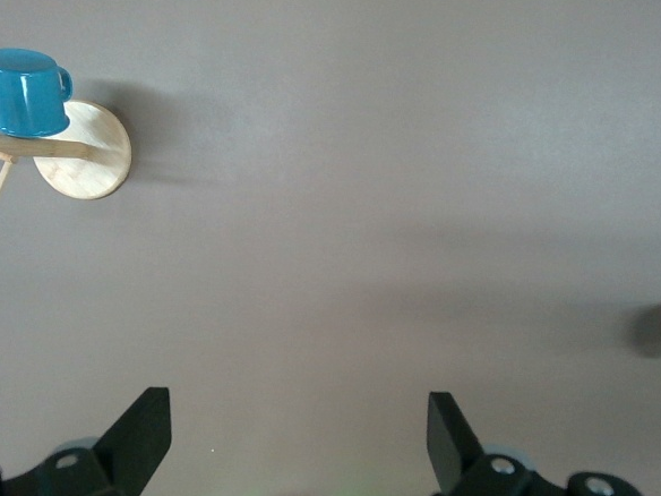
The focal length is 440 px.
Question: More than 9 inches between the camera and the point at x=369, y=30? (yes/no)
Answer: Yes.

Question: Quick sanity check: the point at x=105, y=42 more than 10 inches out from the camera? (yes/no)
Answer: Yes.

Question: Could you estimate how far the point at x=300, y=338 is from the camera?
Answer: 25.5 inches.

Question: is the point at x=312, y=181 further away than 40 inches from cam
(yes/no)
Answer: No.

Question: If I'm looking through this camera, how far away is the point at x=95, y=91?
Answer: 22.9 inches.

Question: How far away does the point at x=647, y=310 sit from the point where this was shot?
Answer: 25.2 inches.

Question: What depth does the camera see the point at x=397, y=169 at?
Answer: 23.7 inches.

